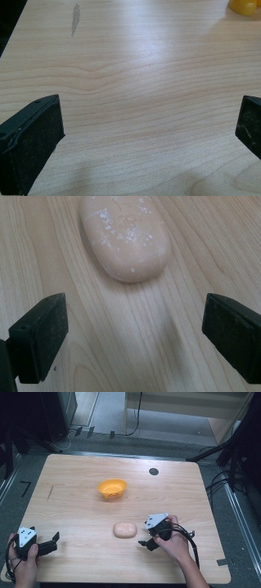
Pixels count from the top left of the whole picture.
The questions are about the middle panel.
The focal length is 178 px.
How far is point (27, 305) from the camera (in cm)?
12.6
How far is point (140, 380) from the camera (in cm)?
11.5
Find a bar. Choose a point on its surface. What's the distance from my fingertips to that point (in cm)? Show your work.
Where the fingertips would meet: at (135, 304), depth ~ 11.2 cm
Bar: at (125, 234), depth ~ 11.8 cm
Ahead = object depth - fingertip depth = 11.8 - 11.2 = 0.6 cm
Right of the fingertips ~ -0.6 cm
Down from the fingertips ~ -4.6 cm
Distance = sqrt(ahead**2 + right**2 + down**2) = sqrt(0.6**2 + (-0.6)**2 + (-4.6)**2) = 4.7 cm
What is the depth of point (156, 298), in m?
0.134
